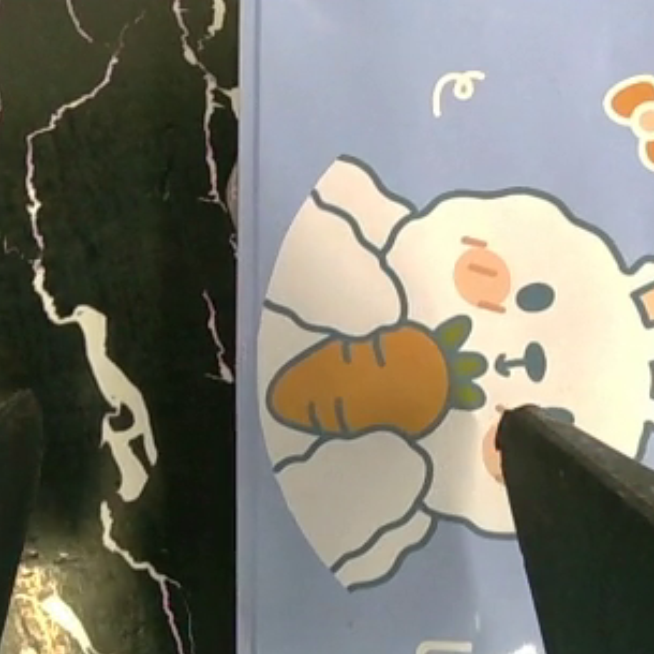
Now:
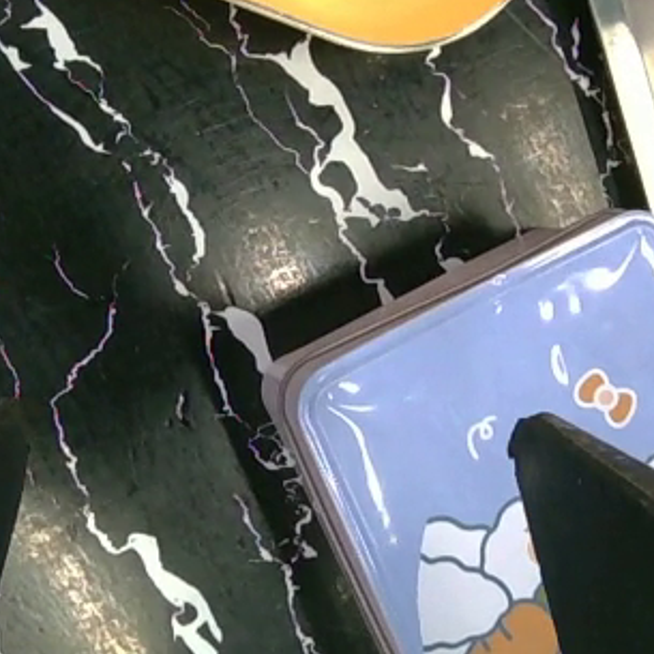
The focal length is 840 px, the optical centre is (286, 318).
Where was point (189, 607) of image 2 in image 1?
[126, 412]
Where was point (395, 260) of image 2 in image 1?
hidden
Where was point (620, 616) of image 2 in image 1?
on the gripper
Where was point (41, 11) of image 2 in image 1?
out of view
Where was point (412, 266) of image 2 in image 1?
hidden
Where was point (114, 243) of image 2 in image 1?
out of view
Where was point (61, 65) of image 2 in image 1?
out of view
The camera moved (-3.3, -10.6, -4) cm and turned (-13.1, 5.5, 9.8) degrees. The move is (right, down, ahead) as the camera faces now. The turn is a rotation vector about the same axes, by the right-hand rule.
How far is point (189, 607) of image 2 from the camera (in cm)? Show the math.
Match in image 1: (126, 412)
Lens distortion: small
Without the rotation = (126, 412) rotated by (13.1, -5.5, -9.8) degrees = (44, 253)
Shift in y = 253 - 607 = -354 px
Pixels from centre = 253 - 318 = -65 px
Depth = (focal length * move down - pixels from centre * move ahead) / shift = (840 * (-10.6) - (-65) * (-4)) / (-354) = (-8904 - 260) / (-354) = -9164 / (-354) = 25.9 cm
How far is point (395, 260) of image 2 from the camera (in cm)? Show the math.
Match in image 1: hidden, so can't triangulate
Depth: about 26.1 cm
